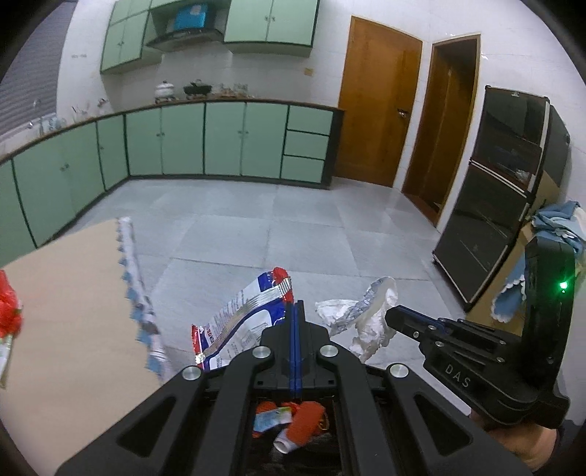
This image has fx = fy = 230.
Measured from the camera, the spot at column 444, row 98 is 1.62 metres away.
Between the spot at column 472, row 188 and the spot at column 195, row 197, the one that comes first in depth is the spot at column 472, row 188.
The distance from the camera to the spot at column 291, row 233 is 1.34 metres.
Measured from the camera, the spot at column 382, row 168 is 2.35 metres away.
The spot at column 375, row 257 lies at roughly 1.23 metres from the camera.
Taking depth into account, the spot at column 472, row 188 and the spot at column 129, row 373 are 1.45 metres apart.
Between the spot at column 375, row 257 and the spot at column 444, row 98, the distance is 2.13 metres.
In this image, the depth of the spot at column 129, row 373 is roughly 0.15 metres.
